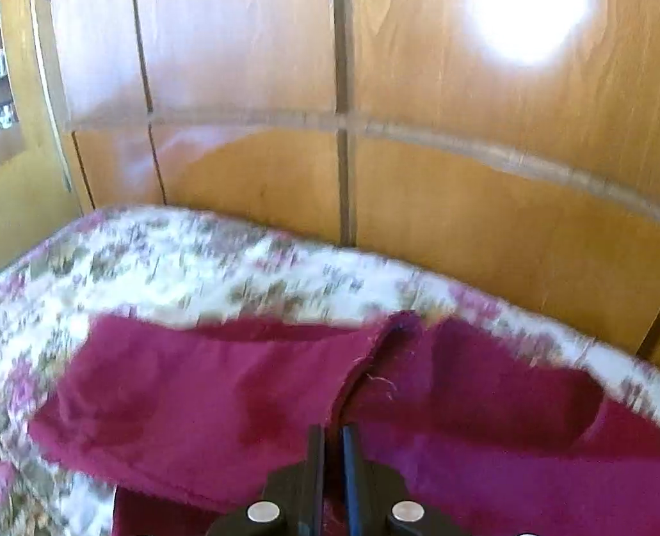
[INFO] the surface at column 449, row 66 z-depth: 33.6 centimetres
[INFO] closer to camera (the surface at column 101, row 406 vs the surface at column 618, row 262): The surface at column 101, row 406
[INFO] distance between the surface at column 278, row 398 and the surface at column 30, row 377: 26.3 centimetres
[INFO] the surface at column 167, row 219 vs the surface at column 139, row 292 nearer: The surface at column 139, row 292
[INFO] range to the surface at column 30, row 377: 28.9 centimetres
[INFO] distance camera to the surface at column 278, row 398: 23.3 centimetres
